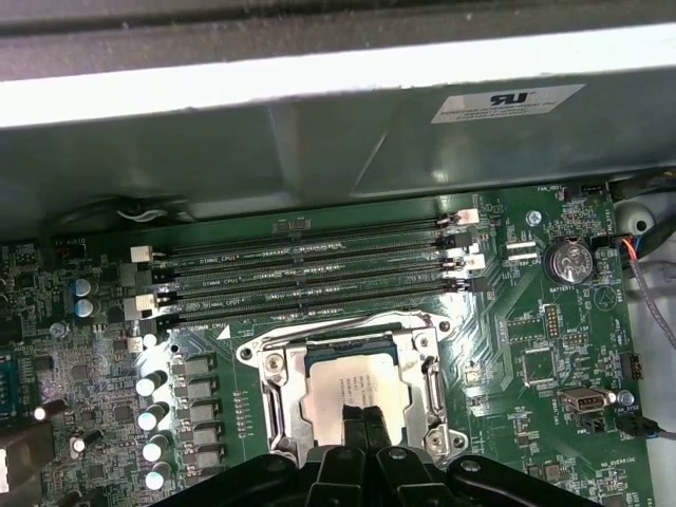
The coin battery located at (571, 260) lies at roughly 0.20 m from the camera.
Measured from the camera, the silver cpu cover located at (278, 393) is 0.19 m away.
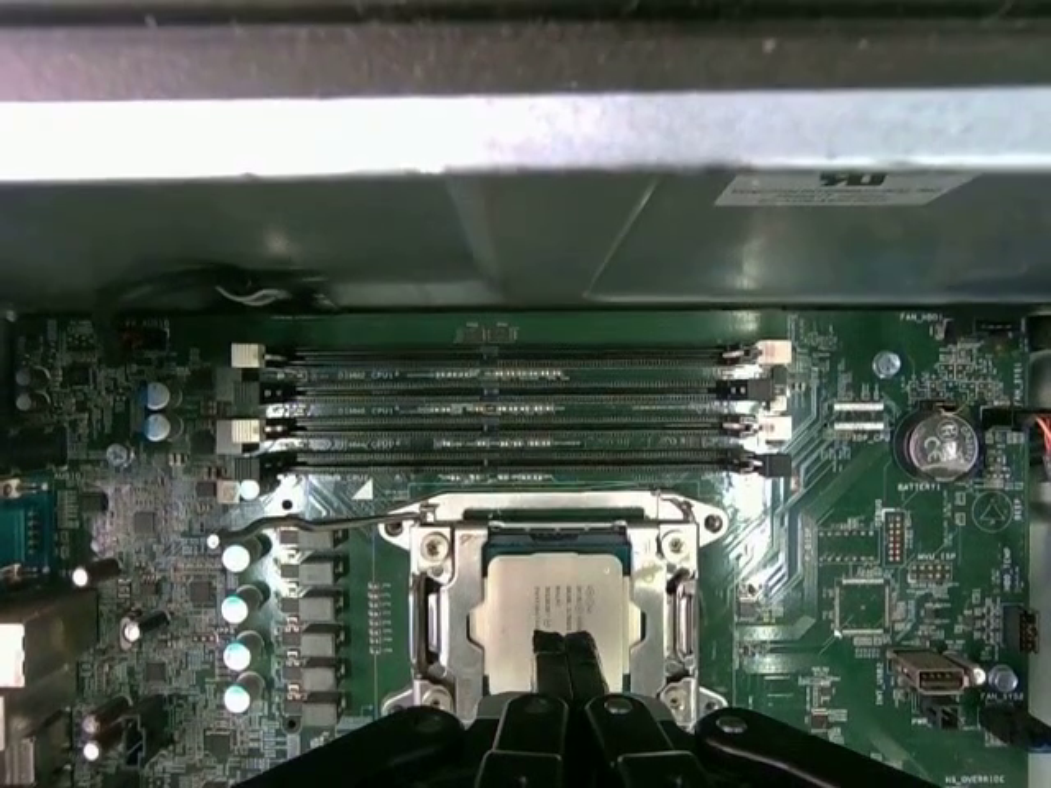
The silver cpu cover located at (429, 611) lies at roughly 0.19 m from the camera.
Measured from the camera, the green board located at (839, 557) is 0.19 m away.
